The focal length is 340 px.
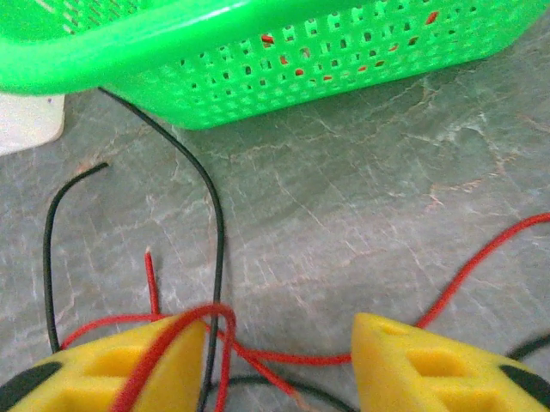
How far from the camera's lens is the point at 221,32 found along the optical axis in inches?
3.20

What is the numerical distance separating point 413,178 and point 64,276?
0.612ft

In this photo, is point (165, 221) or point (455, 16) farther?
point (165, 221)

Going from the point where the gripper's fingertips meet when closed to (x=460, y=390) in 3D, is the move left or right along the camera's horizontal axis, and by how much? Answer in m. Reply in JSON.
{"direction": "right", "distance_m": 0.031}

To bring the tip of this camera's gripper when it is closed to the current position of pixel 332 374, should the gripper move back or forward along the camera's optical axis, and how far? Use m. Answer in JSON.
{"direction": "forward", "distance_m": 0.044}

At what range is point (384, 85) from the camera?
17.1 cm

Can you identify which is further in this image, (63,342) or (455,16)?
(63,342)

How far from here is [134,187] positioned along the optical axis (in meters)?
0.186

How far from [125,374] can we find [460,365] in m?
0.069

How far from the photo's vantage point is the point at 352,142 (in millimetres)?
166

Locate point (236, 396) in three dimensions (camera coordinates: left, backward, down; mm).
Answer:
(18, -143, 83)

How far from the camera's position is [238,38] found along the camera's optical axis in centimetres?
8.5

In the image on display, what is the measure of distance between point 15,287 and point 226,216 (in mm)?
127

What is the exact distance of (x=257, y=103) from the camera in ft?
0.505

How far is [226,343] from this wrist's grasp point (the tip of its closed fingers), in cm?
6.2

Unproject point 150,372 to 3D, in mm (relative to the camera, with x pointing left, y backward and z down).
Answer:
(24, -61, 31)

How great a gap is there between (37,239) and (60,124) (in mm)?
70

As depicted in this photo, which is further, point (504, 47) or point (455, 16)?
point (504, 47)

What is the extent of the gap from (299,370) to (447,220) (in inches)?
3.56

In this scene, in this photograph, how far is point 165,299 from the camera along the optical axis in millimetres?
163

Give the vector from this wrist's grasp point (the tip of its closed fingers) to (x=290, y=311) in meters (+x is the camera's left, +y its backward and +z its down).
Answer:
(-0.005, -0.055, 0.013)

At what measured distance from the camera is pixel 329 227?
15.6cm

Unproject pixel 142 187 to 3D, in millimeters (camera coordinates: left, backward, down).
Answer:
(75, -185, -9)

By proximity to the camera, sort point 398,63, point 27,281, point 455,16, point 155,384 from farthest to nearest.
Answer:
1. point 27,281
2. point 398,63
3. point 455,16
4. point 155,384

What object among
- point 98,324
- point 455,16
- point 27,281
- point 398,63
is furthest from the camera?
point 27,281

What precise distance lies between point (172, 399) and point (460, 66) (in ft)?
0.602

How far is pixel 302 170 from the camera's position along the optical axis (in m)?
0.167
